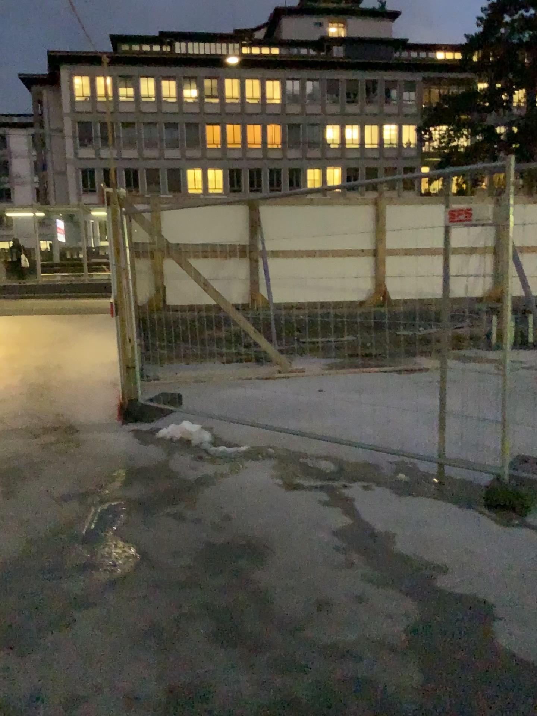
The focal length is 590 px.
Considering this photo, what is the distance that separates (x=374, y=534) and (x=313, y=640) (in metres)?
0.94

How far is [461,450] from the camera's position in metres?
3.87

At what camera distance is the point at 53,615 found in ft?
8.28

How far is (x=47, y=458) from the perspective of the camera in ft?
14.8

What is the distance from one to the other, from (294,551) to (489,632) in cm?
100

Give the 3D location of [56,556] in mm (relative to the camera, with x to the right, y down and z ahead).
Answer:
(-1080, 1055, 3025)

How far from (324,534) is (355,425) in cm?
162

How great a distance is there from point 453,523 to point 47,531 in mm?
2253

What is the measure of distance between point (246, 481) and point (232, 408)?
109 centimetres

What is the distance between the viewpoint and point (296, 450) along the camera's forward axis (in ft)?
14.6

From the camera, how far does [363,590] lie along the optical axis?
8.62 feet

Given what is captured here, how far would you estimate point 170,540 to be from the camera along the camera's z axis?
316 cm

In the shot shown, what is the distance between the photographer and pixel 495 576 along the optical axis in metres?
2.72

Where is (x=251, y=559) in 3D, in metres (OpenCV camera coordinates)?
(-0.08, 1.03, 2.93)

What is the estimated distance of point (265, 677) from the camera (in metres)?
2.13

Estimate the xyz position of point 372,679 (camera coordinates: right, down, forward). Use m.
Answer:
(0.37, 1.16, 2.09)

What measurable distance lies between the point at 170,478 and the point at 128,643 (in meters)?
1.74

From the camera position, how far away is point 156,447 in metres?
4.67
